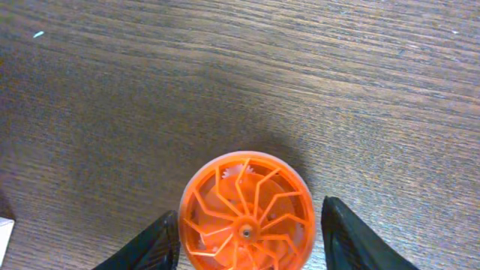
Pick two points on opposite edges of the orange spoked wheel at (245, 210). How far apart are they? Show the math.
True span ≈ 4.9 cm
Endpoints: (179, 210), (313, 210)
Span in the image = 313 − 179 = 134 px
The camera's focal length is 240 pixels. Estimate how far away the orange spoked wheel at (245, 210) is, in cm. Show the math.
Depth = focal length × true span / span in the image = 240 × 4.9 / 134 = 8.8 cm
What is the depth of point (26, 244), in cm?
11.5
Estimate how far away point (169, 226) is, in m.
0.08
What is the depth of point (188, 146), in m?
0.12
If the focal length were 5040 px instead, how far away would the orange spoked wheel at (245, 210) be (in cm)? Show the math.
Depth = focal length × true span / span in the image = 5040 × 4.9 / 134 = 184.3 cm
